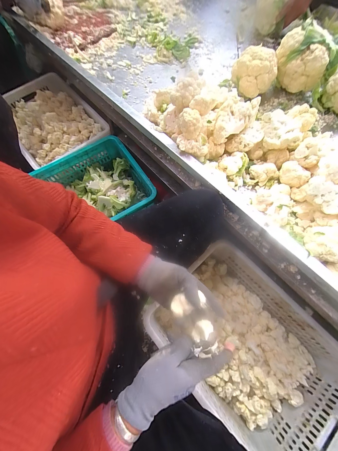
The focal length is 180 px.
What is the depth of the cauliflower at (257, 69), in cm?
60.5
